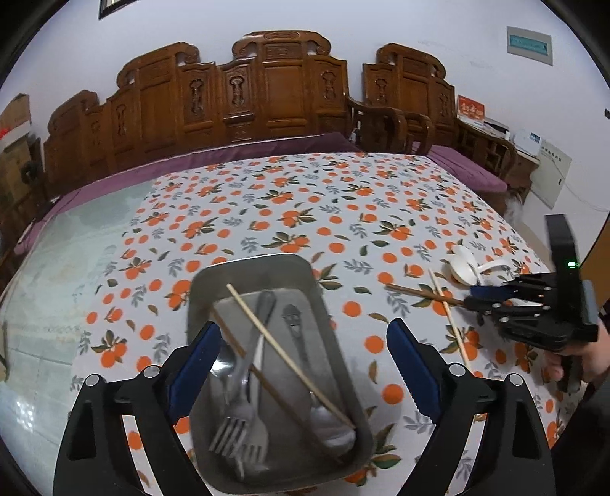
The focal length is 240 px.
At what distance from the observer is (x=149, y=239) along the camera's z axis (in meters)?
0.346

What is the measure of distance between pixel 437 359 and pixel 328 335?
136mm

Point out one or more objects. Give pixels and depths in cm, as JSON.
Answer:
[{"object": "metal tray", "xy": [198, 290], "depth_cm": 22.1}, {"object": "spoon", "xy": [328, 427], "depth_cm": 16.1}, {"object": "pale chopstick", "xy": [289, 360], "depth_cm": 20.6}]

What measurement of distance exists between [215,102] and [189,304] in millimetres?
1196

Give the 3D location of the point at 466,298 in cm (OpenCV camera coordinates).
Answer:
(19.8, 4.7, 23.4)

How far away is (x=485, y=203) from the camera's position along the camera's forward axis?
0.462m

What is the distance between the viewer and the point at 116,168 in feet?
3.171

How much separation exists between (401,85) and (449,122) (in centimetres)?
43.3

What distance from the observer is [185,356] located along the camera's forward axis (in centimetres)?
7.9

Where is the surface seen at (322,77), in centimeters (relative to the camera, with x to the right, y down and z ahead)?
(9.8, -97.6, 97.5)

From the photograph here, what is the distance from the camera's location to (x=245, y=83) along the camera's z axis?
0.934 meters

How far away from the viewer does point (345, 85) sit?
3.322 ft

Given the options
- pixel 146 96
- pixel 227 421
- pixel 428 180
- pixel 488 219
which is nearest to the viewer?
pixel 227 421

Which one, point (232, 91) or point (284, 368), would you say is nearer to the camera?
point (284, 368)

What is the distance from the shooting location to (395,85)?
1.030m

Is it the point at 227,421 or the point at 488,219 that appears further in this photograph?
the point at 488,219

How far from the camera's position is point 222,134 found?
3.418 ft

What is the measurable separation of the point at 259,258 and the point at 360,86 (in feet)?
4.442
